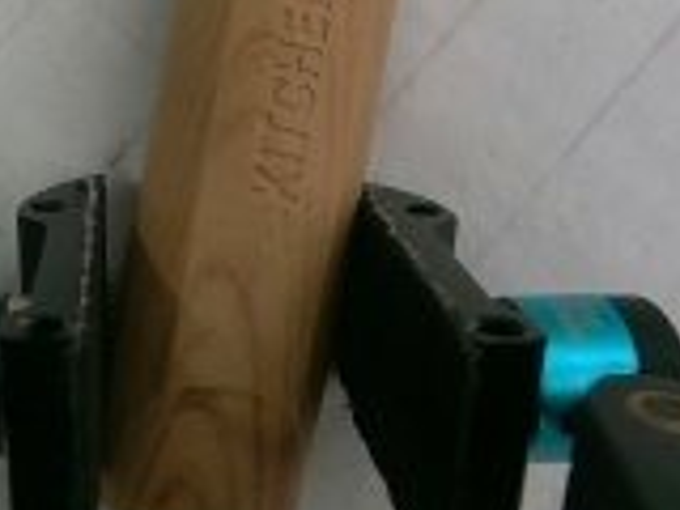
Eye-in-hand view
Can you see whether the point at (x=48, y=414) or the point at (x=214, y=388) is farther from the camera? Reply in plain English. The point at (x=214, y=388) sits farther back.
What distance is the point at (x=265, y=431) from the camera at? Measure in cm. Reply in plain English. 9.3 centimetres or so.
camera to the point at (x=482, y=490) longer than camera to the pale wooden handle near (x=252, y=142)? no
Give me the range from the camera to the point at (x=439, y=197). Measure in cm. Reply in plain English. Roughly 11.3 centimetres.
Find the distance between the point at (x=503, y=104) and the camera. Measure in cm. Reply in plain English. Close to 11.5 centimetres.
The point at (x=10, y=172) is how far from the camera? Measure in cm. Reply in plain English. That's 10.3 centimetres.
